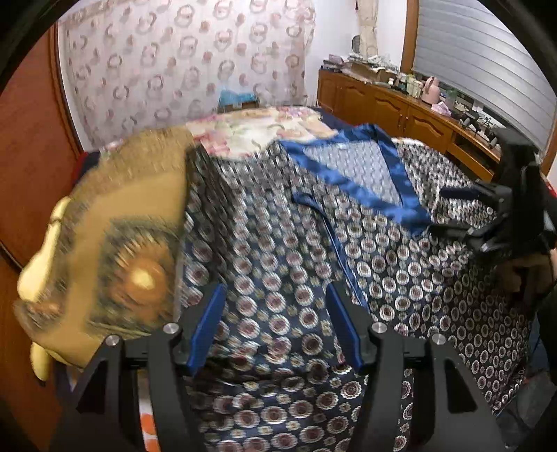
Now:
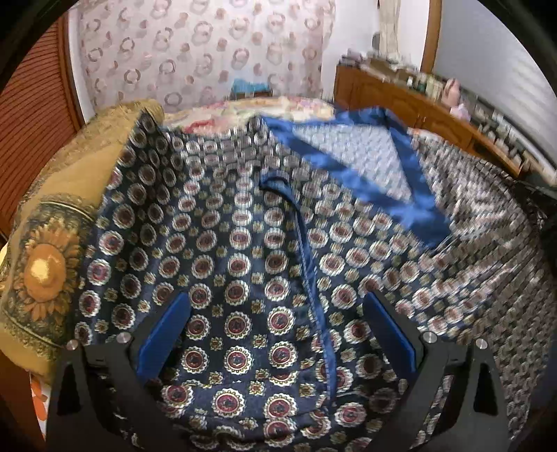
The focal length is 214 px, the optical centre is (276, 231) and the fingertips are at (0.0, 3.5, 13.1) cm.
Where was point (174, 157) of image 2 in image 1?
[221, 180]
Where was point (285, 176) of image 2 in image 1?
[309, 192]
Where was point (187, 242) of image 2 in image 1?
[251, 247]
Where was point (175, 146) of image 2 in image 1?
[215, 170]
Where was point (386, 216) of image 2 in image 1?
[383, 216]
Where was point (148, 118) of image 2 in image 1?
[203, 150]
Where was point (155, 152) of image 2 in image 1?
[212, 178]
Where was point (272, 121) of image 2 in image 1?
[287, 145]
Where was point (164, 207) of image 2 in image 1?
[225, 222]
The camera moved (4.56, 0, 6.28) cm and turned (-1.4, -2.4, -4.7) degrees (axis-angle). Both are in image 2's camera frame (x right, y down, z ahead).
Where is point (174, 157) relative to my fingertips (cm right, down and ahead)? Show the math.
Same point in image 1: (221, 180)
Lens distortion: too large to triangulate
Estimated depth ≈ 17.0 cm
Right of the camera ≈ -9.2 cm
Down from the camera ≈ -6.7 cm
From the fingertips = (right, down, depth) - fingertips = (-9.2, -6.7, 17.0) - (0.0, 3.5, 13.1) = (-9.2, -10.2, 3.9) cm
Would the fingertips close on that exact spot? no
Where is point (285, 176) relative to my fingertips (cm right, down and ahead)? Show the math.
Same point in image 1: (309, 192)
Lens distortion: small
Without the rotation = (309, 192) rotated by (1.4, 2.4, 4.7) degrees = (322, 190)
Shift in x = 322 - 285 = 37 px
Pixels from centre = 322 - 276 = 46 px
Depth = (focal length × move right - pixels from centre × move ahead) / shift = (214 × 4.56 - 46 × 6.28) / 37 = (975.84 - 288.88) / 37 = 686.96 / 37 = 18.6 cm
Right of the camera = (x - centre x) × depth / focal length = (285 - 276) × 18.6 / 214 = 0.8 cm
Down from the camera = (y - centre y) × depth / focal length = (176 - 231) × 18.6 / 214 = -4.8 cm
From the fingertips = (right, down, depth) - fingertips = (0.8, -4.8, 18.6) - (0.0, 3.5, 13.1) = (0.8, -8.3, 5.5) cm
Would the fingertips close on that exact spot? no
